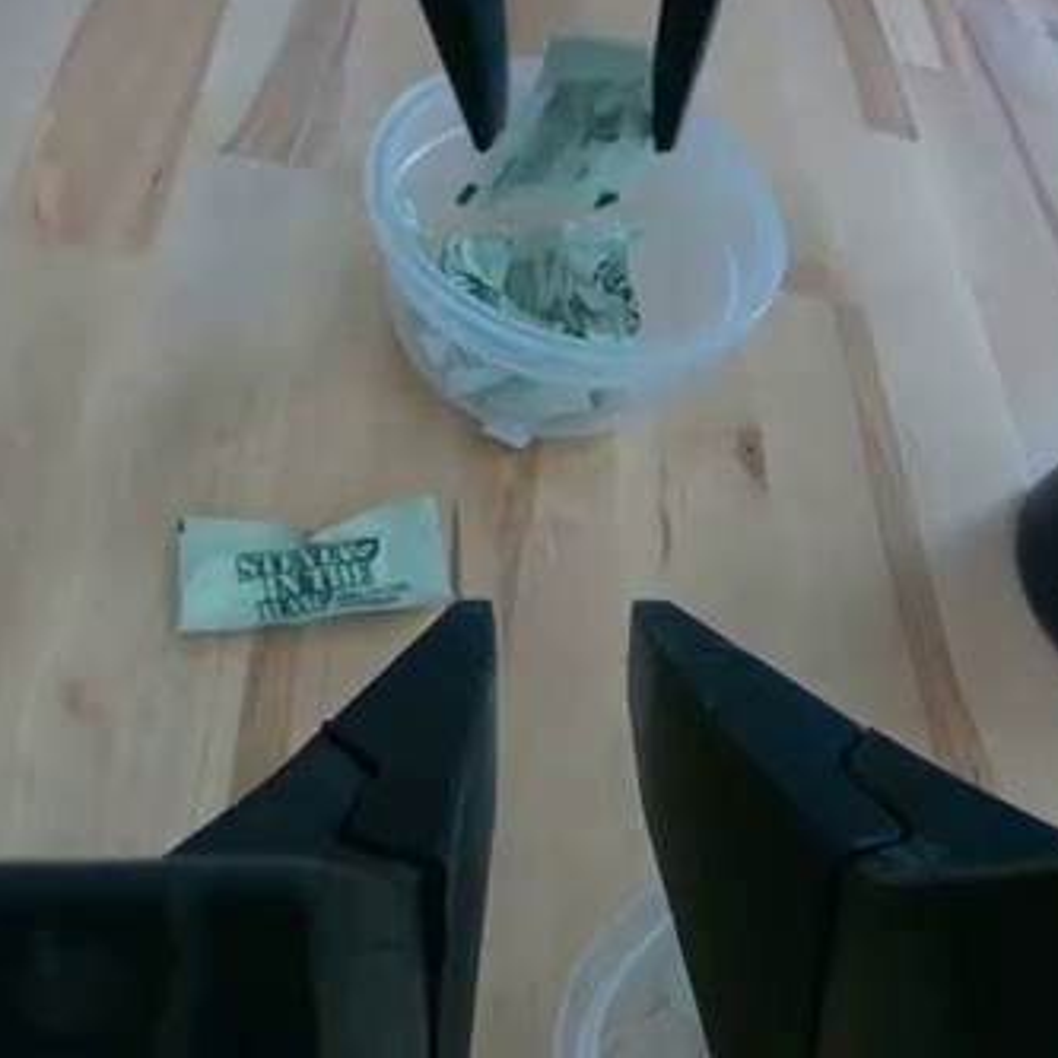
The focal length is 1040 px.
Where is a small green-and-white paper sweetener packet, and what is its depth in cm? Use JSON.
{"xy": [262, 576], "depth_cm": 23.3}
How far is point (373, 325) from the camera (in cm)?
28.7
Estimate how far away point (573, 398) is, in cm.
25.1
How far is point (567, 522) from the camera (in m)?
0.264
